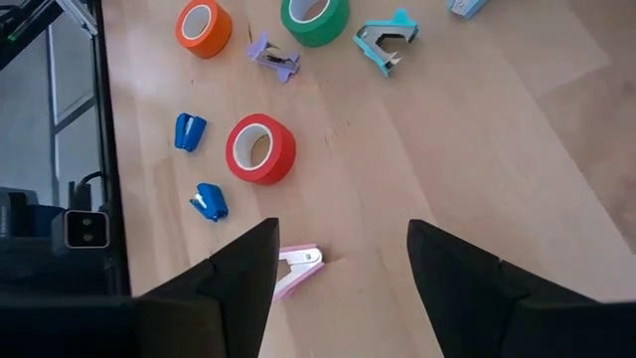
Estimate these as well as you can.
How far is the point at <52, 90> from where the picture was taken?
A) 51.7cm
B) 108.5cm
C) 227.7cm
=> A
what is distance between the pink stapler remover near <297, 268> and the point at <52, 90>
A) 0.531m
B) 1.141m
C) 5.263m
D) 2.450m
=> A
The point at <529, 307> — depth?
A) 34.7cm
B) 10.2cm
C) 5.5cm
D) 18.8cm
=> C
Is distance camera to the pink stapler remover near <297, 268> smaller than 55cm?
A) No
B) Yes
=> B
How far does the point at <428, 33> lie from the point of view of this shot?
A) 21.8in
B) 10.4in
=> B
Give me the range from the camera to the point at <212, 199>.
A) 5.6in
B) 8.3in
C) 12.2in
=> C
